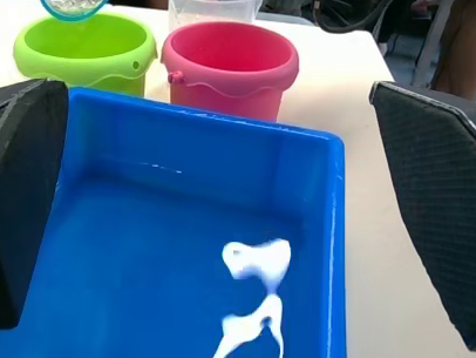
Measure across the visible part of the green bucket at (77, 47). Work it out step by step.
Actual size ≈ 10.9 cm
Opposite edges: (16, 39), (154, 59)
Size in pixels = √((154 - 16)² + (59 - 39)²) = 139 px
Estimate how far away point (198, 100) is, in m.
0.359
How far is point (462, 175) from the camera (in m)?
0.068
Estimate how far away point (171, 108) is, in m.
0.313
